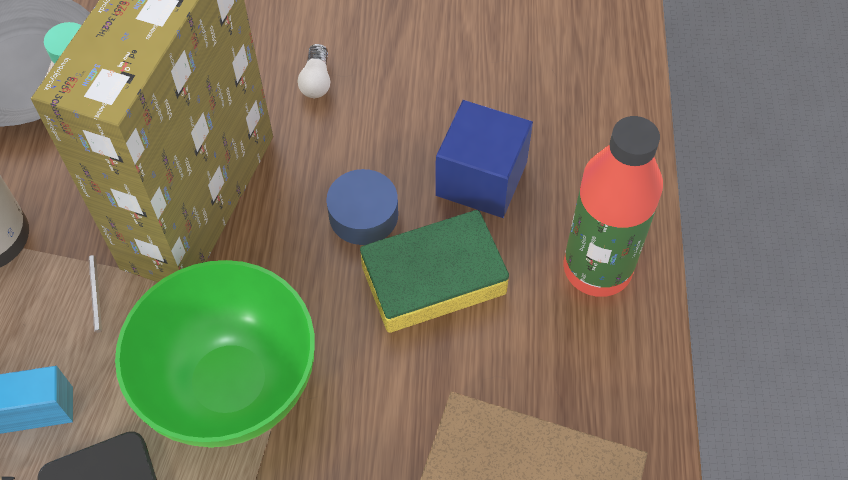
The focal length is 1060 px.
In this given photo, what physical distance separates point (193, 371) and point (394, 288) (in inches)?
6.20

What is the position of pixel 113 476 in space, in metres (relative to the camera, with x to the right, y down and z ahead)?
(-0.212, 0.162, 0.724)

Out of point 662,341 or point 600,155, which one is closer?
point 600,155

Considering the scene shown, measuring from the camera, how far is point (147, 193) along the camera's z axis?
2.241ft

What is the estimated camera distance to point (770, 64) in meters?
1.83

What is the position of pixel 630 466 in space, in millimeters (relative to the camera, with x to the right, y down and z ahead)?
(138, 152, 709)

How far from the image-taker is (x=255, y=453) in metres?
0.74

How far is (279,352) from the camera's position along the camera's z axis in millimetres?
768

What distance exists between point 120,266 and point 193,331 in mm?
85

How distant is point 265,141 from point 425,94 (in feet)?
0.47

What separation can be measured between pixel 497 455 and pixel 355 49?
1.291ft

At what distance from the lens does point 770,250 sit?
1646mm

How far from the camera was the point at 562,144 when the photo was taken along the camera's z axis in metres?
0.88

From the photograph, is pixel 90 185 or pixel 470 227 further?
pixel 470 227

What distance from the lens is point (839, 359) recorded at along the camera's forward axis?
1553 mm

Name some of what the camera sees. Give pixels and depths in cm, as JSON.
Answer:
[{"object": "sponge", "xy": [434, 270], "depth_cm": 78.1}, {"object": "box", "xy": [159, 125], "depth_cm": 67.0}]

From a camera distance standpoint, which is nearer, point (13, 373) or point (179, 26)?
point (179, 26)

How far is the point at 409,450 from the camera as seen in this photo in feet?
2.44
